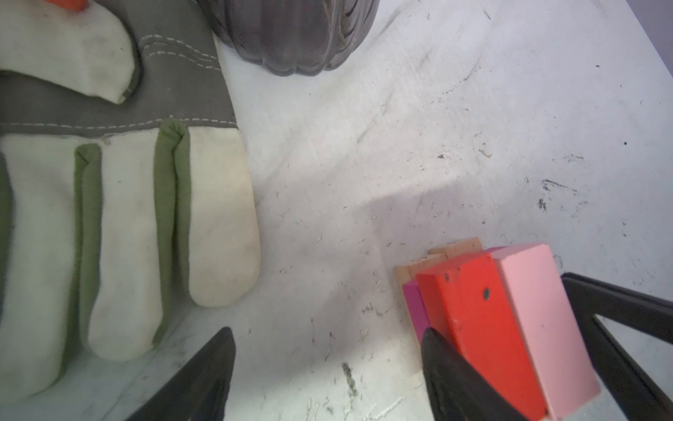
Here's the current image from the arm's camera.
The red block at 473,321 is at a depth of 4 in.
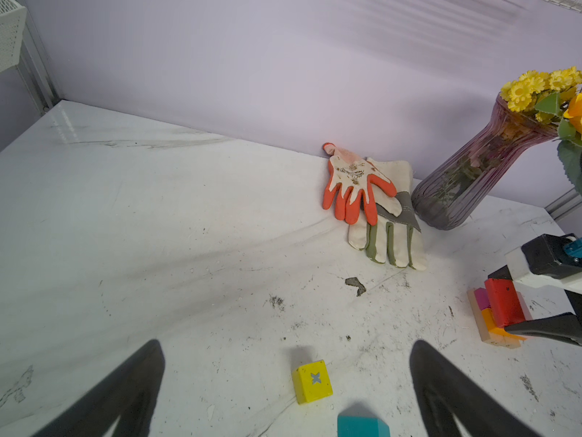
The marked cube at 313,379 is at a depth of 10 in.
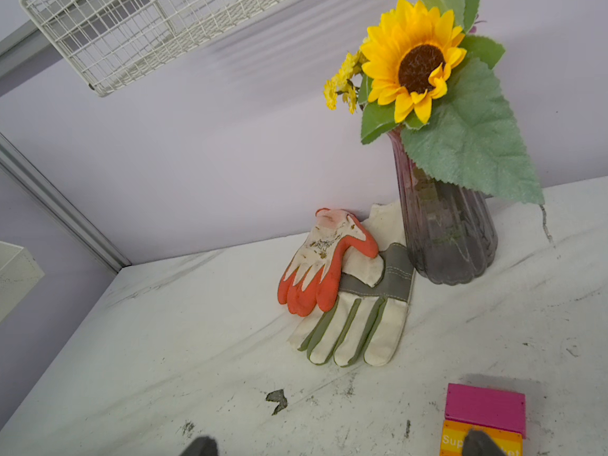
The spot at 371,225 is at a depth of 21 in.
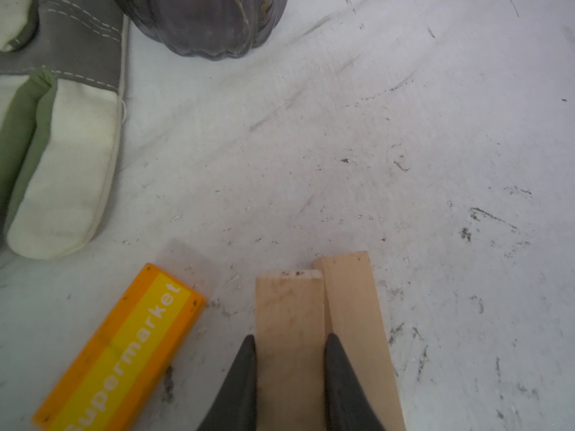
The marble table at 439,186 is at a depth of 6 in.
